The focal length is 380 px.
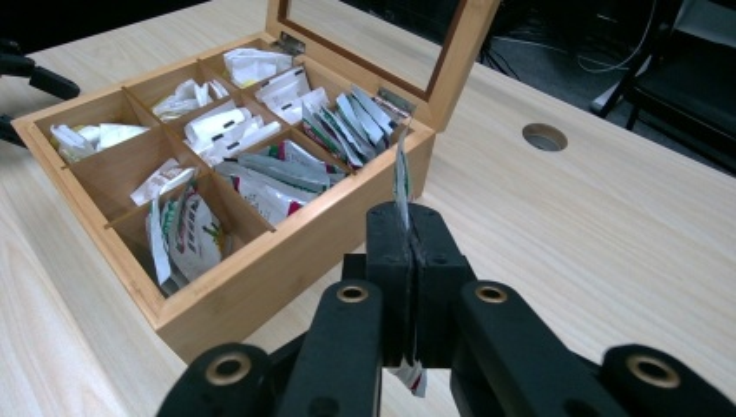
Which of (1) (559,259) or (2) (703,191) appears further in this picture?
(2) (703,191)

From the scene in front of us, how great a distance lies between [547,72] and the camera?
176.3 cm

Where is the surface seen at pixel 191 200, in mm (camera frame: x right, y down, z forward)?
(-116, -5, 248)

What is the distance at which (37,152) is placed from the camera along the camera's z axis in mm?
262

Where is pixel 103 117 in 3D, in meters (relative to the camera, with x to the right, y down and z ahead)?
(-0.223, -0.077, 0.316)

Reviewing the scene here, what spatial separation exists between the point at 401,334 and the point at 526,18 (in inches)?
96.10

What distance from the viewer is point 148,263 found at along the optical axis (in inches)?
10.16

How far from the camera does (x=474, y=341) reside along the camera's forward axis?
0.209 ft

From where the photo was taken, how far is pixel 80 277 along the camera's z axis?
28.3 cm

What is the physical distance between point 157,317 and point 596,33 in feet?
7.81

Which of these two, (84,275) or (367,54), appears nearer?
(84,275)

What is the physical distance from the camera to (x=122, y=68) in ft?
1.54

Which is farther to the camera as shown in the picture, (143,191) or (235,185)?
(143,191)

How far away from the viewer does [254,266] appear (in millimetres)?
217

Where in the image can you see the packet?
(400,179)

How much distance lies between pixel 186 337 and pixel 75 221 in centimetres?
19.2

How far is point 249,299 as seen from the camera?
0.765 ft

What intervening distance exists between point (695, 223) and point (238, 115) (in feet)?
1.39
